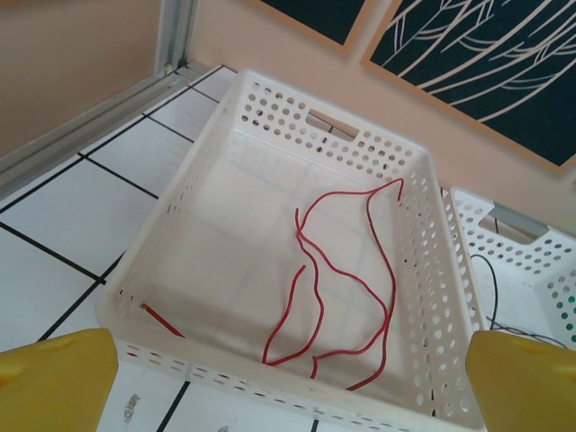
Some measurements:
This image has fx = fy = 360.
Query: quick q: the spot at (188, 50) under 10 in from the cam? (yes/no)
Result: No
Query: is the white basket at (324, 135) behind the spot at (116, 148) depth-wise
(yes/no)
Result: Yes
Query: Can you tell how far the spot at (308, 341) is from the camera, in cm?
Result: 30.5
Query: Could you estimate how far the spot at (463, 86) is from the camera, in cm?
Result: 47.3
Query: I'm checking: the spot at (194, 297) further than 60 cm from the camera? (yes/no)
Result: No
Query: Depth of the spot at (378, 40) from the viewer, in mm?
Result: 472
